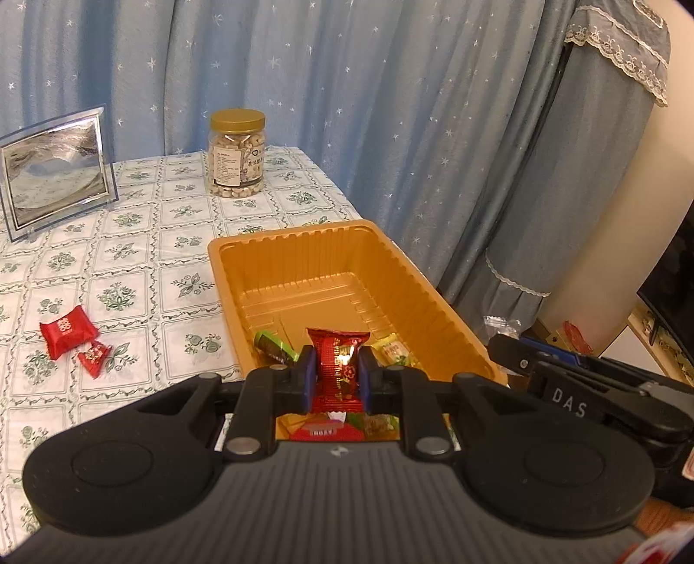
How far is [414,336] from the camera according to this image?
352 mm

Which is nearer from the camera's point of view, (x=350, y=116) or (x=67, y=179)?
(x=67, y=179)

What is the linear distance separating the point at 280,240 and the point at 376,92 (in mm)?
699

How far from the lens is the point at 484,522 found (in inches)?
1.48

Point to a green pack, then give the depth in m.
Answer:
[276, 347], 0.283 m

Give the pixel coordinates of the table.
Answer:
[130,268]

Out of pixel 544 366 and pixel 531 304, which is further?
pixel 531 304

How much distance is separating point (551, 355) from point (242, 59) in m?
0.81

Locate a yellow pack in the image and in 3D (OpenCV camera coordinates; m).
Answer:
(393, 349), at (0.058, 0.080, 0.337)

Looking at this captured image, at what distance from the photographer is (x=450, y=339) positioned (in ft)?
1.02

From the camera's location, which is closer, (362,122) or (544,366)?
(544,366)

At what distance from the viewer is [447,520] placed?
0.130ft

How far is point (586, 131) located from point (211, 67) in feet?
3.73

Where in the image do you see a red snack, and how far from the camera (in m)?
[338, 368], 0.142 m

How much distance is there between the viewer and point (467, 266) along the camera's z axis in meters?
1.40

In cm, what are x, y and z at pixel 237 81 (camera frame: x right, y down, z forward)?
(-24.6, -47.0, 66.2)

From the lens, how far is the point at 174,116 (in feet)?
1.99

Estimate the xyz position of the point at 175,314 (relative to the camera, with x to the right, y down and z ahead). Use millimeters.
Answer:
(-184, 44, 330)

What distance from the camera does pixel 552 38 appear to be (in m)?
0.74

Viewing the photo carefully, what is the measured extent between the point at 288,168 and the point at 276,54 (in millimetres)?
292

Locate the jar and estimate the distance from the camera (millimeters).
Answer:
[236, 154], 483 millimeters

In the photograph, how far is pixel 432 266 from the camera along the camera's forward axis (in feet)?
4.73

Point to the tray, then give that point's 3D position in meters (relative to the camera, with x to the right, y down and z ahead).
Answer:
[390,260], at (0.062, -0.017, 0.386)
